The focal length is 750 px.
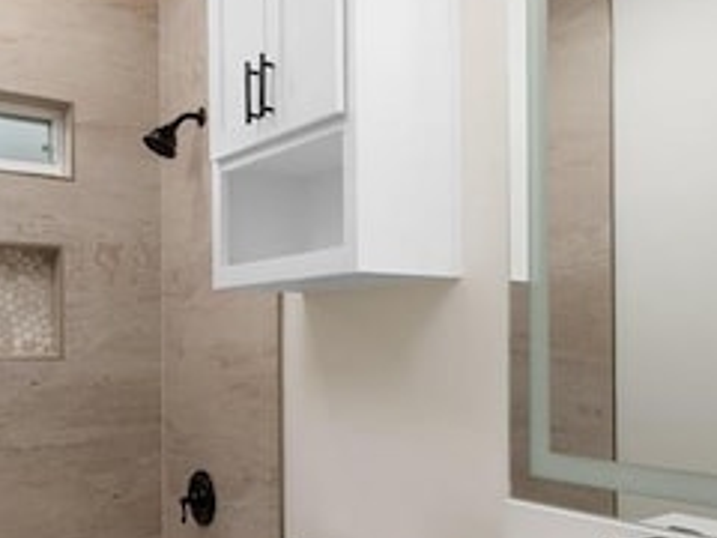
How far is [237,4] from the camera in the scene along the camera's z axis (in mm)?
1881

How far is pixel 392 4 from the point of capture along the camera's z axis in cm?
160

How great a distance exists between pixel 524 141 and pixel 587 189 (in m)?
0.19

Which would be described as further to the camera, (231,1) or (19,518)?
(19,518)

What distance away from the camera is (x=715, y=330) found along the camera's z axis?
1.23 metres

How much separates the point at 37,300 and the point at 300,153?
56.5 inches

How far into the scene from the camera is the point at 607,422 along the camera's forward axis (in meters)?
1.35

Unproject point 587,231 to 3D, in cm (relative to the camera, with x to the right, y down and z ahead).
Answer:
(44, -6, 144)

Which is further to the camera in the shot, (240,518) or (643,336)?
(240,518)

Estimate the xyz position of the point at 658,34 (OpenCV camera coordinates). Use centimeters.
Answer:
(54, -40, 135)

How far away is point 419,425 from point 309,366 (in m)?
0.48

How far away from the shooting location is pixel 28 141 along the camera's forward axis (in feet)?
9.16

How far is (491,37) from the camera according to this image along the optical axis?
1.64 metres

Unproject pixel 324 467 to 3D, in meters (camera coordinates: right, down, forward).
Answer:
(-0.09, 0.55, 2.01)

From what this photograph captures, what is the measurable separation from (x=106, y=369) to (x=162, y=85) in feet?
3.55

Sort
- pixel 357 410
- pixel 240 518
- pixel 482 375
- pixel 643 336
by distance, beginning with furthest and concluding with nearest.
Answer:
pixel 240 518
pixel 357 410
pixel 482 375
pixel 643 336

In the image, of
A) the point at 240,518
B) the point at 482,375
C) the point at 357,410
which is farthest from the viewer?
the point at 240,518

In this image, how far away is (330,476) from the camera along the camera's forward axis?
6.50ft

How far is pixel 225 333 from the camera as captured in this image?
2503 mm

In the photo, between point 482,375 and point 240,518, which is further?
point 240,518

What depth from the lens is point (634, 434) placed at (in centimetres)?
132

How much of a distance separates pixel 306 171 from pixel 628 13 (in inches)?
35.7

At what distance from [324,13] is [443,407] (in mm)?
866
